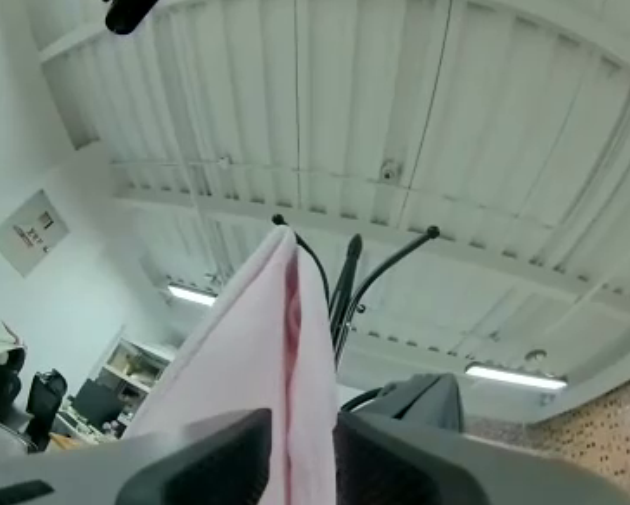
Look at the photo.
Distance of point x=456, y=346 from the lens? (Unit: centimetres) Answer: 257
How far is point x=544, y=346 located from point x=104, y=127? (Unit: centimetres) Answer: 475
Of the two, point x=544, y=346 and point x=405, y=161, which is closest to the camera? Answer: point x=405, y=161
